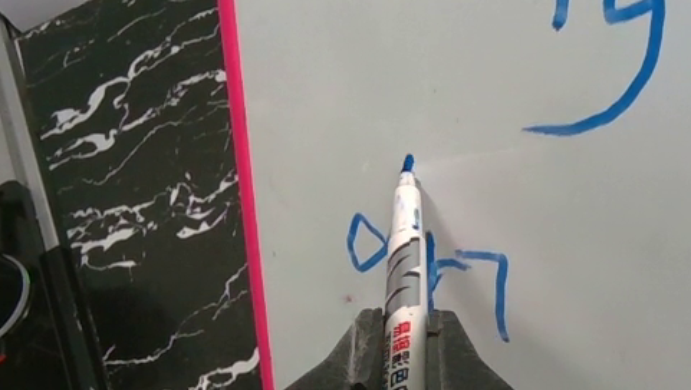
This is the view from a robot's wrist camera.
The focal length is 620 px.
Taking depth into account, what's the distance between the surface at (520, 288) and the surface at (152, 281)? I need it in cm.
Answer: About 28.6 cm apart.
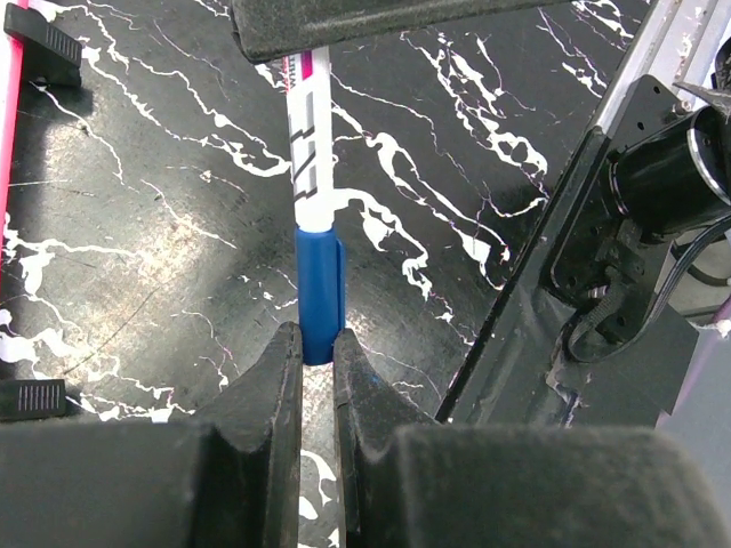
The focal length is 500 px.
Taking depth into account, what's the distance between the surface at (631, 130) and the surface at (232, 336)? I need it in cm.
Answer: About 30.5 cm apart.
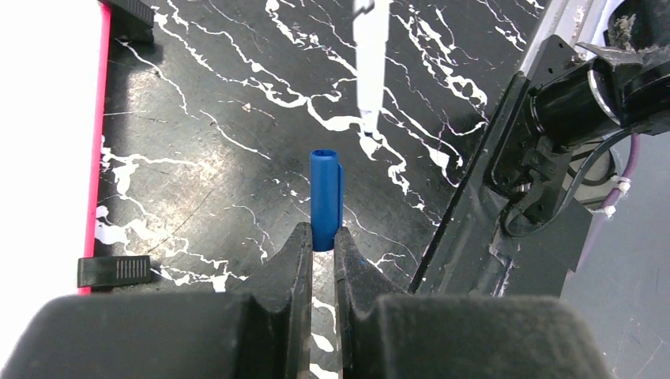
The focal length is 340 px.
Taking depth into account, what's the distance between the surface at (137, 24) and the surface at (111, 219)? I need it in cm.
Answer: About 11.5 cm apart.
